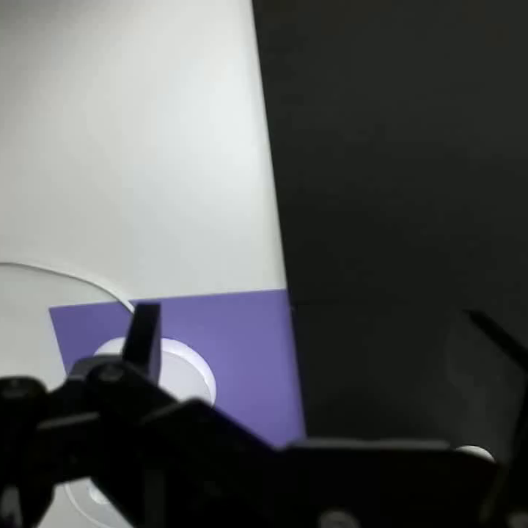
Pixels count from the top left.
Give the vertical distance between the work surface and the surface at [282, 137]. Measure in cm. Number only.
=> 0.0
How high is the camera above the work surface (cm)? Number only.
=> 56.0
